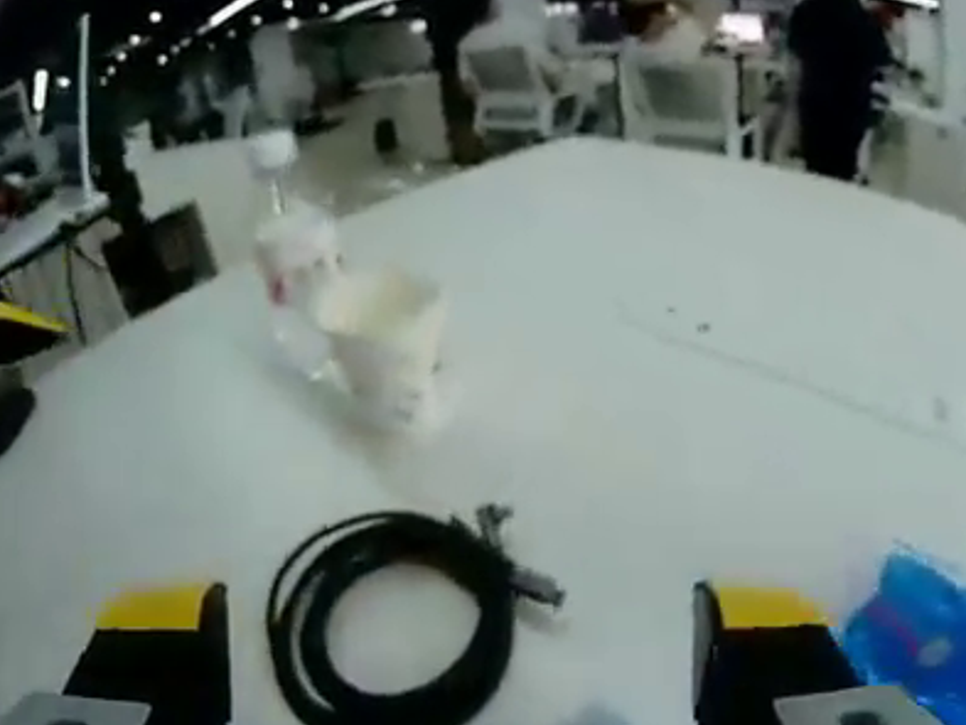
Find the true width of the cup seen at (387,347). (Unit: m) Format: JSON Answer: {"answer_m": 0.059}
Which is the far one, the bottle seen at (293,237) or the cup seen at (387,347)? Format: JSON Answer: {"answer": "bottle"}
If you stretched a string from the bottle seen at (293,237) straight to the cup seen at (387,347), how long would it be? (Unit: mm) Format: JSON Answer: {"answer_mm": 109}
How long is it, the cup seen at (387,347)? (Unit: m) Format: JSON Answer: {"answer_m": 0.092}
